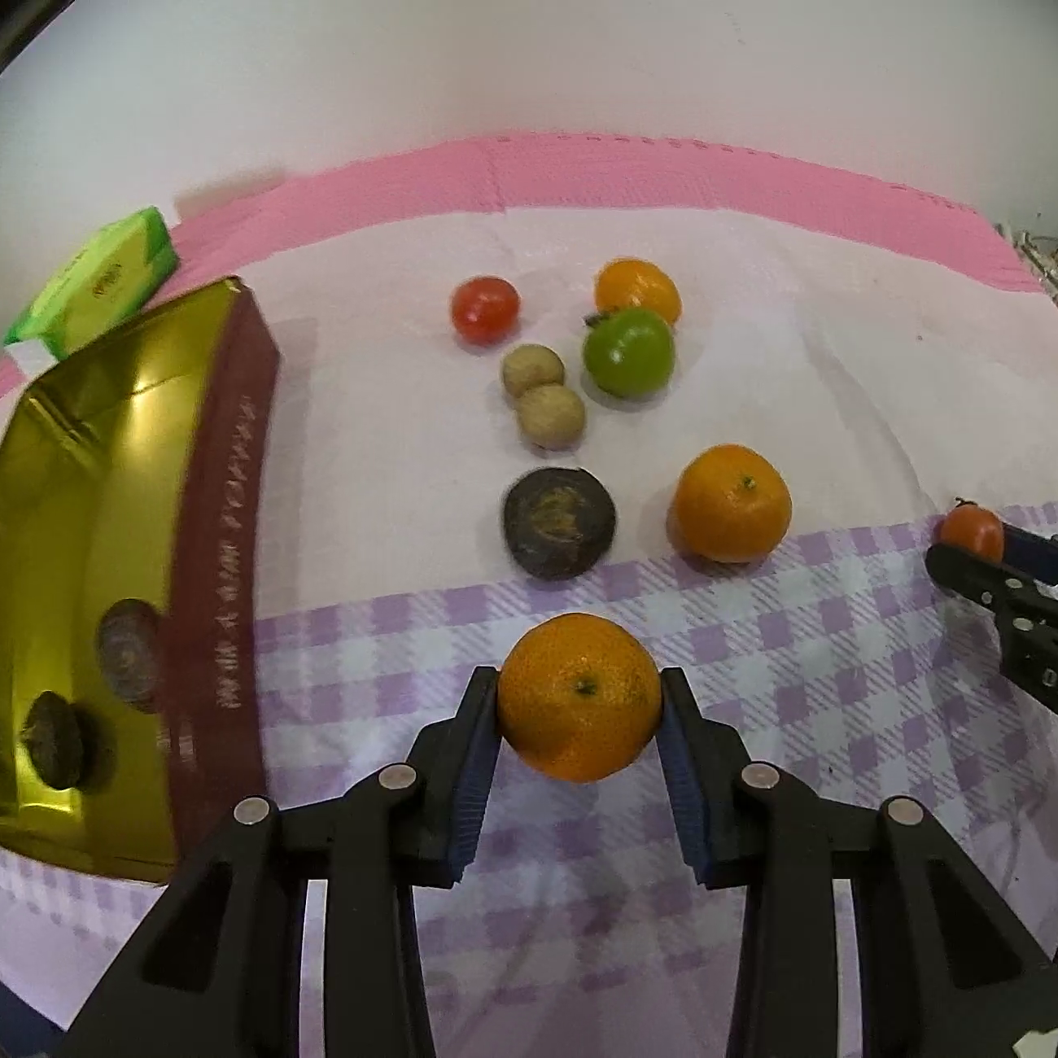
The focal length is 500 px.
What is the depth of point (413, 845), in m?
0.065
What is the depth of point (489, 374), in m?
0.201
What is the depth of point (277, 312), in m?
0.217
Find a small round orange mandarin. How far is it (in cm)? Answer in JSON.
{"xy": [579, 697], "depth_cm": 9.7}
